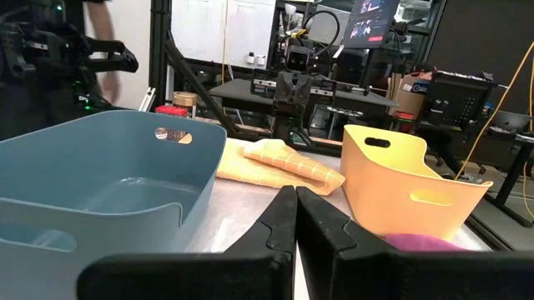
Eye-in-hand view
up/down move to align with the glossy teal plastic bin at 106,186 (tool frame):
down by 0.138 m
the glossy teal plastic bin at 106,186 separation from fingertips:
0.398 m
